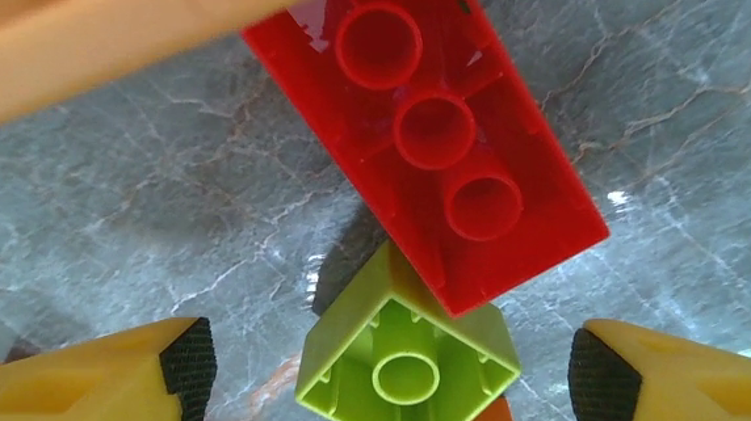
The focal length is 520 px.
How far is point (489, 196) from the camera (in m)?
0.089
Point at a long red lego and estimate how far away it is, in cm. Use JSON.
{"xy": [424, 130], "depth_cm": 8.4}
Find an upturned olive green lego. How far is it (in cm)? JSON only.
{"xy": [407, 366], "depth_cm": 10.2}
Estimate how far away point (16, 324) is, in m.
0.121
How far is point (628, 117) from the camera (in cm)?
10.4
